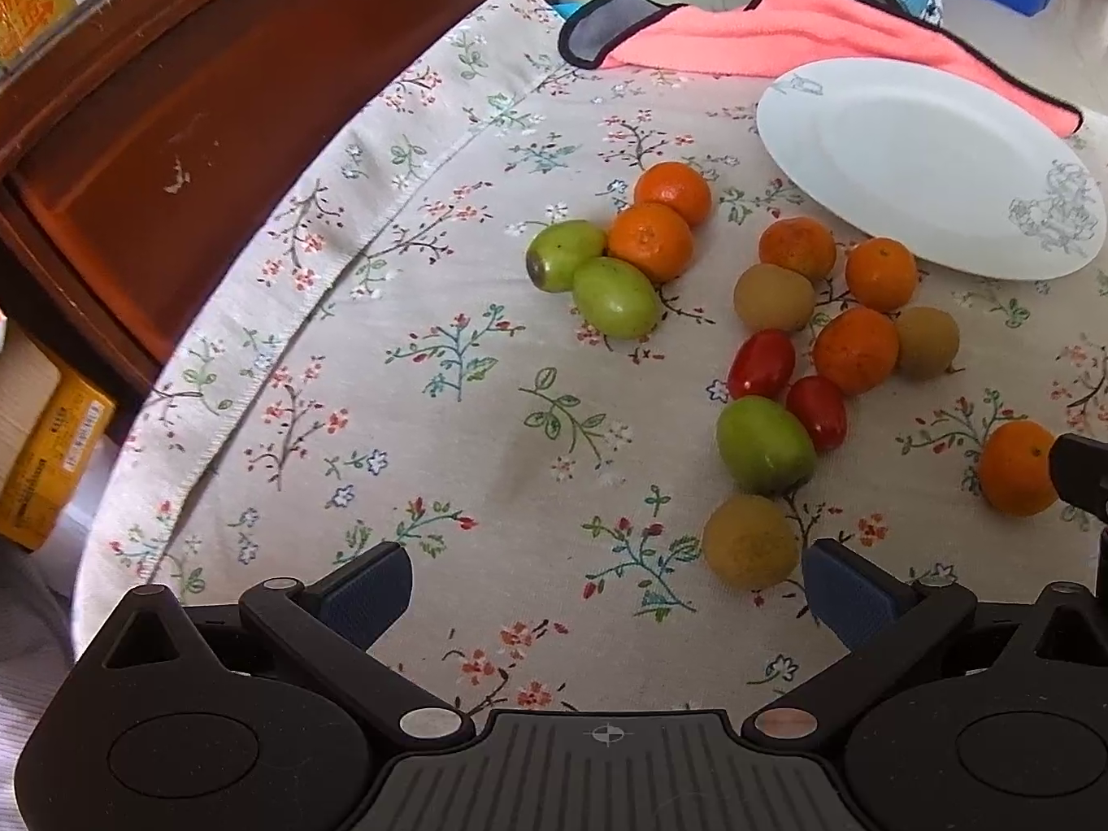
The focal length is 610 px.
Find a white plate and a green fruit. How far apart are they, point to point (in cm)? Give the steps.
White plate: pixel (927, 164), depth ~ 28.0 cm
Green fruit: pixel (766, 444), depth ~ 18.4 cm
Offset across the image ~ 18.9 cm
Depth offset = 28.0 - 18.4 = 9.6 cm
Straight-line distance = sqrt(offset across the image**2 + depth offset**2) = sqrt(18.9**2 + 9.6**2) = 21.2 cm
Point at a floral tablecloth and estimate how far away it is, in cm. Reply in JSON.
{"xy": [462, 358], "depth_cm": 23.8}
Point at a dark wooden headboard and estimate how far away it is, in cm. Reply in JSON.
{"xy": [201, 82], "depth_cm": 20.6}
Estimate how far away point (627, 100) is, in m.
0.336
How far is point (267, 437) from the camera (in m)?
0.230
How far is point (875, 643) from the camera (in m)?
0.075
